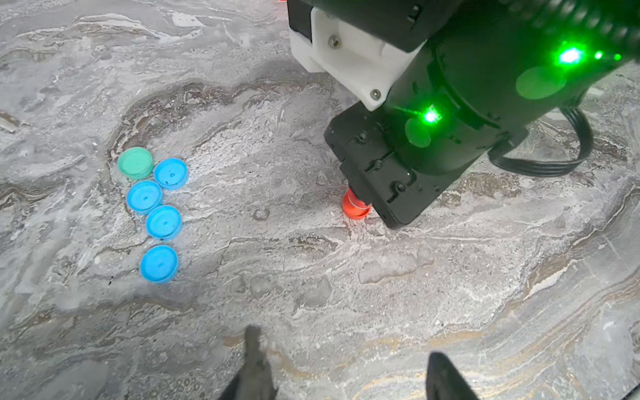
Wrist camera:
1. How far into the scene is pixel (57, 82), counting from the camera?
34.3 cm
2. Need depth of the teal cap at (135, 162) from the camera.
31.3 cm
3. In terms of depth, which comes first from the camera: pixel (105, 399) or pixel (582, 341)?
pixel (105, 399)
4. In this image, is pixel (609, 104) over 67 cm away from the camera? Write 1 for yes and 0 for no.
0
